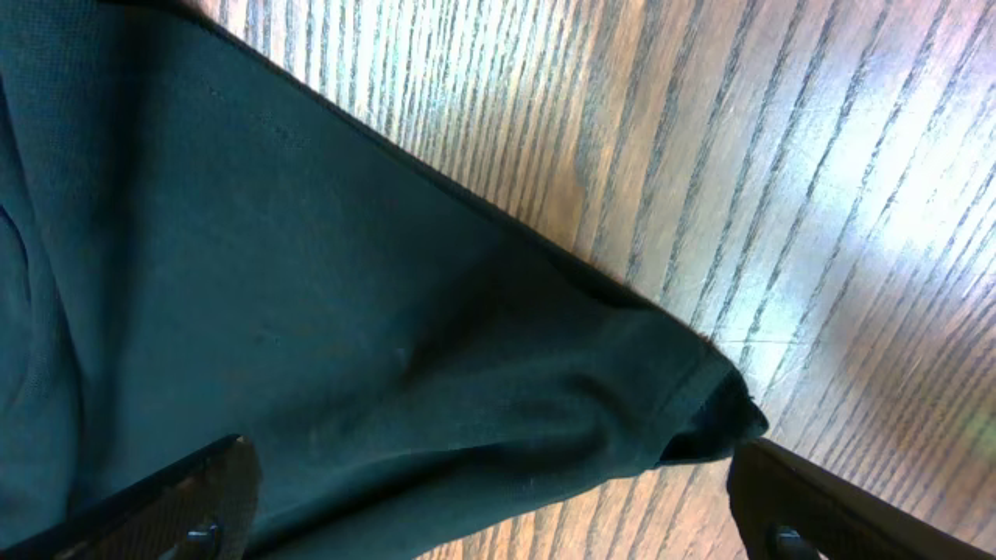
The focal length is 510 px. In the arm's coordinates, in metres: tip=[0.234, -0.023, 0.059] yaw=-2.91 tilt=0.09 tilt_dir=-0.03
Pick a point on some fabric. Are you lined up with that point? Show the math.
Fabric: pixel (268, 288)
Going straight down, the gripper lands at: (513, 306)
Offset right in the image ≈ -0.081 m
Offset up in the image ≈ 0.001 m
Image right, in the arm's axes = (cos(yaw), sin(yaw)) = (cos(-2.91), sin(-2.91)) = (-0.973, -0.230)
Image up, in the arm's axes = (-sin(yaw), cos(yaw)) = (0.230, -0.973)
Move = offset right * image right + offset up * image up = -0.081 * (-0.973, -0.230) + 0.001 * (0.230, -0.973) = (0.079, 0.018) m
New position = tip + move = (0.234, -0.023) + (0.079, 0.018) = (0.313, -0.005) m
Distance to move = sqrt(0.079^2 + 0.018^2) = 0.081 m
Lined up (within 0.02 m)? 0.081 >= 0.02, so no
